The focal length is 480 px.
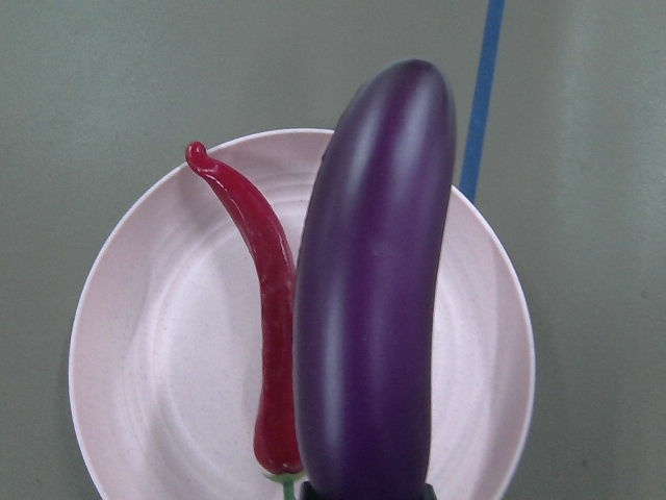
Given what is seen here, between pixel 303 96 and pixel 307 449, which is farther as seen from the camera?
pixel 303 96

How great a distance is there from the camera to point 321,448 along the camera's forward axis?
11.8 centimetres

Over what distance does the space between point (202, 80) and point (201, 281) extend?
136 mm

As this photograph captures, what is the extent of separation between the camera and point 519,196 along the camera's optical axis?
0.279 metres

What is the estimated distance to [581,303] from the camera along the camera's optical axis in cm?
26.0

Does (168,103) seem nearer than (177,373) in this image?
No

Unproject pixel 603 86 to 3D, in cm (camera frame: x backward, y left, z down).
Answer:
(-29.4, -16.4, -10.1)

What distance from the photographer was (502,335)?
24.4 cm

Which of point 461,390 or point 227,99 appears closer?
point 461,390

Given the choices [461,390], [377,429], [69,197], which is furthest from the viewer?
[69,197]

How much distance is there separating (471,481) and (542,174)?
0.172 m

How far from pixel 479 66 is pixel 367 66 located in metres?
0.070

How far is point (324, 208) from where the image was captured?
126mm

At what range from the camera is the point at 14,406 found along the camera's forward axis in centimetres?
27.4

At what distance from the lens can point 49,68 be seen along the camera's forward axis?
0.330 meters

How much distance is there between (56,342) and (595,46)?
0.373 meters

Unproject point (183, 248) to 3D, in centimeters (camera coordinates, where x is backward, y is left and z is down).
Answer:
(-27.5, 8.5, -0.3)

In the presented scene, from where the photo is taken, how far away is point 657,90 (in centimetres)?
29.1

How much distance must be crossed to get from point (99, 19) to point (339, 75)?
0.178 m

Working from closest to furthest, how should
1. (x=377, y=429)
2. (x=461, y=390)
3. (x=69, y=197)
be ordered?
(x=377, y=429) → (x=461, y=390) → (x=69, y=197)

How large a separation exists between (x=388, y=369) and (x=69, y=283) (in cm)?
24.3

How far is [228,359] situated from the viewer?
0.863 feet

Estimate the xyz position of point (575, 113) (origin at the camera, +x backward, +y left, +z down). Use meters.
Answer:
(-0.291, -0.146, -0.084)
